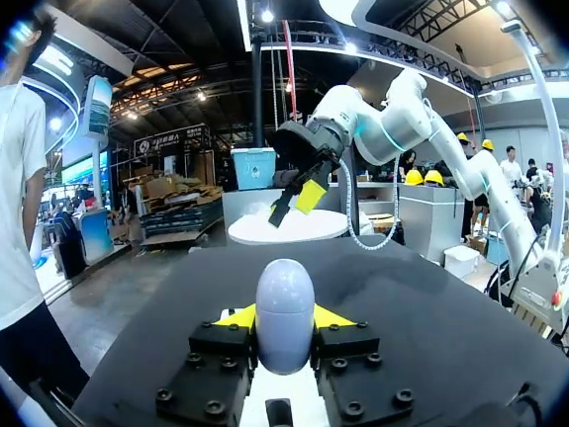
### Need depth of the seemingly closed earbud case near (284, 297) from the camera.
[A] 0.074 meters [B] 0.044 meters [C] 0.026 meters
[A]

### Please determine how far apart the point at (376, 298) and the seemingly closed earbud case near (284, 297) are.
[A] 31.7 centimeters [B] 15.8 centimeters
[A]

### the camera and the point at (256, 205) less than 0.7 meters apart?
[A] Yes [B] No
[B]

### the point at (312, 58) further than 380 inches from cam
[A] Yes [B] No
[B]

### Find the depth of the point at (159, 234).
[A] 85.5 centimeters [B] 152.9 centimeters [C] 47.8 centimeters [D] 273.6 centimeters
[D]

